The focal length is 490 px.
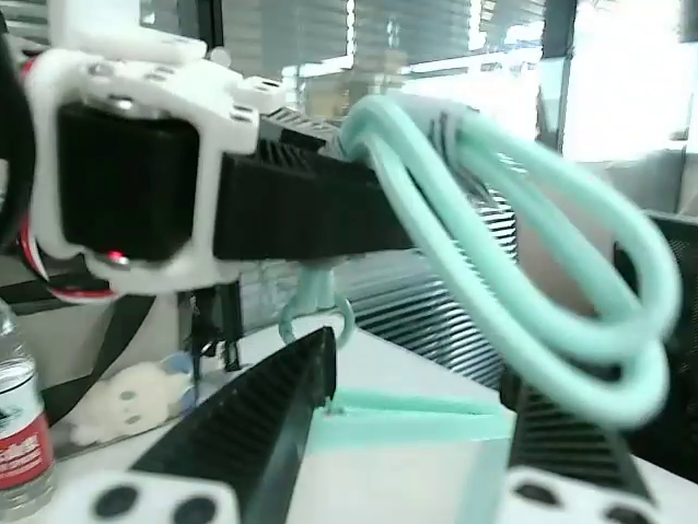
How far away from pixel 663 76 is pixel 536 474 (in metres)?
1.883

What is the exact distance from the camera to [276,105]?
14.7 centimetres

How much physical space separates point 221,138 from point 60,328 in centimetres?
45.2

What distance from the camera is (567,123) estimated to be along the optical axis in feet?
4.148

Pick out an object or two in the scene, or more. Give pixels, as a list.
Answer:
- zipper ring (317, 317)

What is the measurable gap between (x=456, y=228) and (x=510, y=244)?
3.736 ft

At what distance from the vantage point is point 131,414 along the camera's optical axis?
1.733ft

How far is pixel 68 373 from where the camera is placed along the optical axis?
0.488 meters

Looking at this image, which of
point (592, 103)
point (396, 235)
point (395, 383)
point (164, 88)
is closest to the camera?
point (164, 88)

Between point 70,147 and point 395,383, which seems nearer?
point 70,147

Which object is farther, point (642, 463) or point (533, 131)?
point (533, 131)

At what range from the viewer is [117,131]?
0.099 meters

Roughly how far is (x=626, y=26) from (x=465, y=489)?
1.431 m

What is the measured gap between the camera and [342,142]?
0.132 m

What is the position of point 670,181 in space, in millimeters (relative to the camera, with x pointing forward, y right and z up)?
(1712, 1126, 284)

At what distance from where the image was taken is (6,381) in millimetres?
408

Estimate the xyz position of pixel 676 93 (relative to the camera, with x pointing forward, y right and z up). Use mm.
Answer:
(1639, 1103, 567)

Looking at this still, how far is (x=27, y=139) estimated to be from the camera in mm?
101
